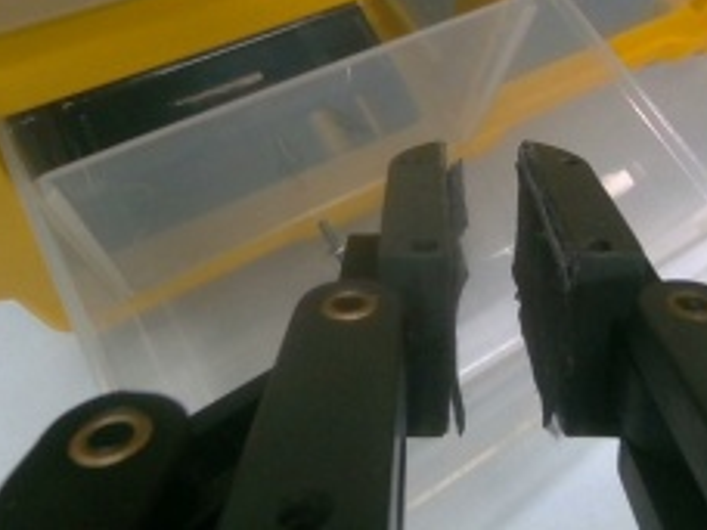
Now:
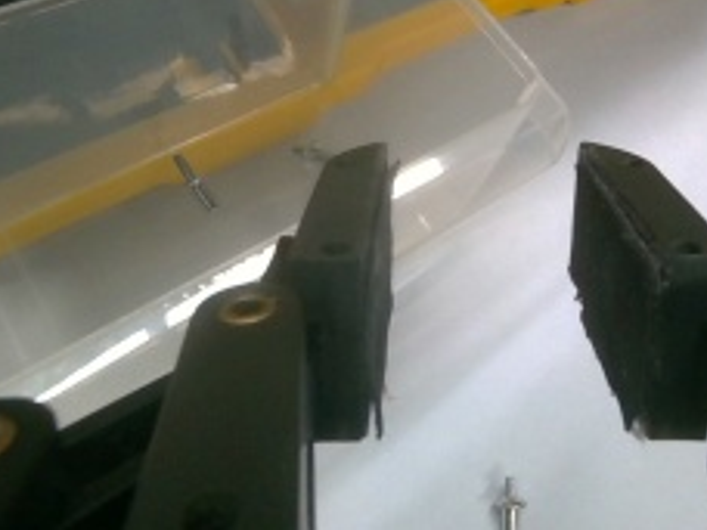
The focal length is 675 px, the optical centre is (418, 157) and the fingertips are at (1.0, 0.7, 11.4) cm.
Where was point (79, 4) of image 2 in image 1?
[257, 106]
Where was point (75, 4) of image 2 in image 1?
[260, 104]
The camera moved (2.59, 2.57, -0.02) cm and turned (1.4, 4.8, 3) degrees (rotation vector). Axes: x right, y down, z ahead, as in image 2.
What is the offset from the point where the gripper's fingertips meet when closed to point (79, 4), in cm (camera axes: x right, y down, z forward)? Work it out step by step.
In image 1: (257, 106)
Lens distortion: small
Corrected for the turn = (257, 106) rotated by (-1.4, -4.8, -3) degrees = (194, 132)
Parallax in y = 132 − 4 = 128 px
Pixels from centre = 132 − 157 = -25 px
Depth = (focal length × move down − pixels from centre × move ahead) / parallax = (675 × 2.57 − (-25) × (-0.02)) / 128 = (1734.75 − 0.5) / 128 = 1734.25 / 128 = 13.5 cm
Right of the camera = (x − centre x) × depth / focal length = (79 − 418) × 13.5 / 675 = -6.8 cm
Down from the camera = (y − centre y) × depth / focal length = (4 − 157) × 13.5 / 675 = -3.1 cm
From the fingertips = (right, down, depth) − fingertips = (-6.8, -3.1, 13.5) − (1.0, 0.7, 11.4) = (-7.8, -3.8, 2.1) cm
Would closing now pinch that exact spot? no
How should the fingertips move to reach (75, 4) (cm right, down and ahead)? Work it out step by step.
In image 1: (260, 104)
Lens distortion: small
Corrected for the turn = (260, 104) rotated by (-1.4, -4.8, -3) degrees = (197, 130)
Parallax in y = 130 − 4 = 126 px
Pixels from centre = 130 − 157 = -27 px
Depth = (focal length × move down − pixels from centre × move ahead) / parallax = (675 × 2.57 − (-27) × (-0.02)) / 126 = (1734.75 − 0.54) / 126 = 1734.21 / 126 = 13.8 cm
Right of the camera = (x − centre x) × depth / focal length = (75 − 418) × 13.8 / 675 = -7.0 cm
Down from the camera = (y − centre y) × depth / focal length = (4 − 157) × 13.8 / 675 = -3.1 cm
From the fingertips = (right, down, depth) − fingertips = (-7.0, -3.1, 13.8) − (1.0, 0.7, 11.4) = (-8.0, -3.8, 2.4) cm
Would closing now pinch that exact spot? no
